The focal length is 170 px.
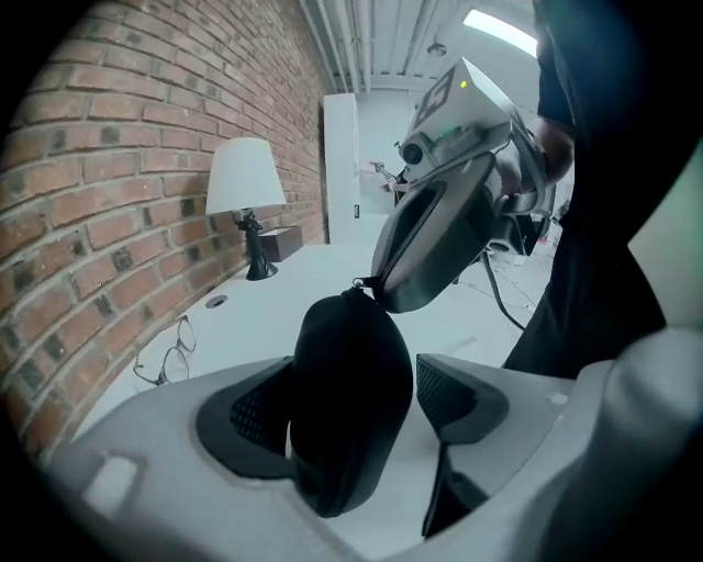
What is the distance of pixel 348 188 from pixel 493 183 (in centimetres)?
150.3

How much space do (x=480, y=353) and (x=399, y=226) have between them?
239 millimetres

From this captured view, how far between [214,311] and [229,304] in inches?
1.40

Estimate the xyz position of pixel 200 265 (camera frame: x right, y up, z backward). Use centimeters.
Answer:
(-41.0, 2.4, -34.5)

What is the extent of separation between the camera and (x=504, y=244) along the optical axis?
4.16 inches

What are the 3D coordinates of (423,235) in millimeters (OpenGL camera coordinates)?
(32, 18, -74)

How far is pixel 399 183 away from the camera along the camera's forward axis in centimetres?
162.7

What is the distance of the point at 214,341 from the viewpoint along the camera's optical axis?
0.733 ft

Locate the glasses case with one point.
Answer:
(347, 362)

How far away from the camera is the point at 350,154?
1.250 m

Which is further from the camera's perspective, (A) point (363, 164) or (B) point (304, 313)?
(A) point (363, 164)

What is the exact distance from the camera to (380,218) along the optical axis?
5.127 ft

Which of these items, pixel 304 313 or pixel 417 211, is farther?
pixel 304 313

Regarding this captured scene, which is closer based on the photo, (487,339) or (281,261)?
(487,339)

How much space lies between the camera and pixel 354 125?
115.5 centimetres

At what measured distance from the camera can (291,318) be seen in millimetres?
289

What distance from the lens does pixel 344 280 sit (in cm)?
42.7

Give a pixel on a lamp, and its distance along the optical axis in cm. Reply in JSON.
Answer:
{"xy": [244, 181], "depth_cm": 30.1}

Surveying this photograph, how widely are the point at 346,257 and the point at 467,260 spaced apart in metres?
0.526
